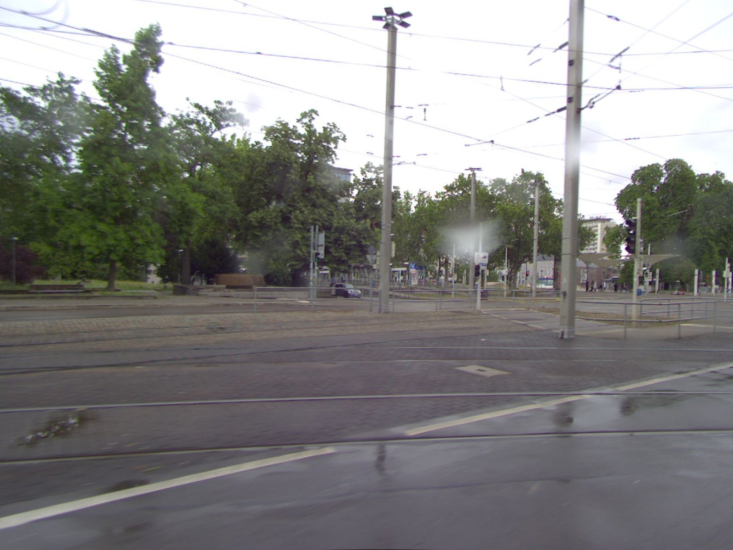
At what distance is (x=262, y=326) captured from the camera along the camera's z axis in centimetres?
1328

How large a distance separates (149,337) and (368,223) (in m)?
26.4

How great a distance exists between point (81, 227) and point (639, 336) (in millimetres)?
23962

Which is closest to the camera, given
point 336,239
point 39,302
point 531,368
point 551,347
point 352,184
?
point 531,368

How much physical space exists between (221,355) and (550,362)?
19.4 ft

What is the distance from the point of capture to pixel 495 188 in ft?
182

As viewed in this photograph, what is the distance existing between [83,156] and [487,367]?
22.8 metres

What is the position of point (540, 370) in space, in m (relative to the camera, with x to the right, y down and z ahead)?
(2.86, 1.50, 7.27)

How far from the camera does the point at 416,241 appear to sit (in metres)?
70.1

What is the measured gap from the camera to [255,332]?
1191cm

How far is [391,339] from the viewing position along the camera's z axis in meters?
10.6

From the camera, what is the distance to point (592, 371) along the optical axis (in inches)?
280

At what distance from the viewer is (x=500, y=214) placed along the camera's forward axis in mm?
50847

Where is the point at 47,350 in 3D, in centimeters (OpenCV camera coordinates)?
(-614, 141, 892)

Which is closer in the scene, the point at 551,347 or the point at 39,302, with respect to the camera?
the point at 551,347

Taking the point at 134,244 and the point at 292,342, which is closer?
the point at 292,342

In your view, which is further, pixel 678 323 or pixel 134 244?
pixel 134 244

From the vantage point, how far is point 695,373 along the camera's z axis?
7.09m

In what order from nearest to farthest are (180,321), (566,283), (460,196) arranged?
1. (566,283)
2. (180,321)
3. (460,196)

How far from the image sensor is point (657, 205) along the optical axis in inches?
3071

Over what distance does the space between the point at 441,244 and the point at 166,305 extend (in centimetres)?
4057

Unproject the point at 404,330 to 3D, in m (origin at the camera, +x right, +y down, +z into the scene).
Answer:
(1.04, 1.45, 12.23)

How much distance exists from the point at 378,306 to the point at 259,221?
719 inches
